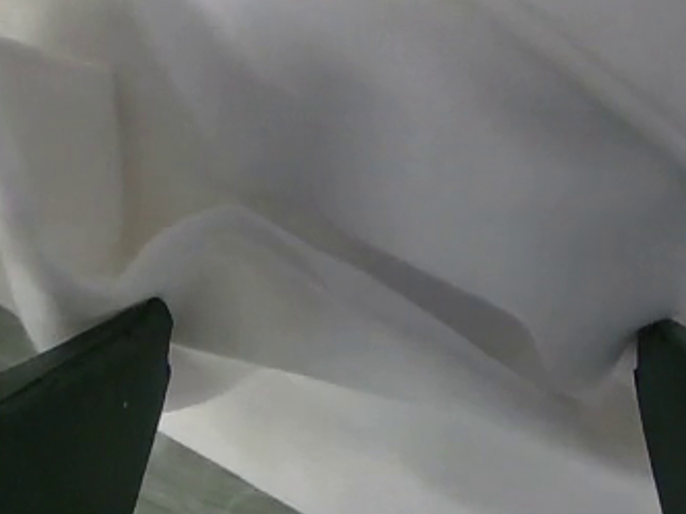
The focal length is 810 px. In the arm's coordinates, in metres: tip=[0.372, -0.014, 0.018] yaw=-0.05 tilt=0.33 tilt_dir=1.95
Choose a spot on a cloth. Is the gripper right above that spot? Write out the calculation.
Cloth: pixel (447, 60)
Going straight down, the gripper lands at: (403, 320)
Offset right in the picture ≈ 0.007 m
Offset up in the picture ≈ 0.049 m
Picture right, in the arm's axes = (cos(yaw), sin(yaw)) = (cos(-0.05), sin(-0.05)) = (0.999, -0.050)
Picture up, in the arm's axes = (-sin(yaw), cos(yaw)) = (0.050, 0.999)
Move = offset right · picture right + offset up · picture up = 0.007 · (0.999, -0.050) + 0.049 · (0.050, 0.999) = (0.009, 0.049) m
Goal = tip + move = (0.372, -0.014) + (0.009, 0.049) = (0.381, 0.035) m
Length of the move = √(0.009² + 0.049²) = 0.050 m
Lined up (within 0.02 m)? 0.050 ≥ 0.02, so no
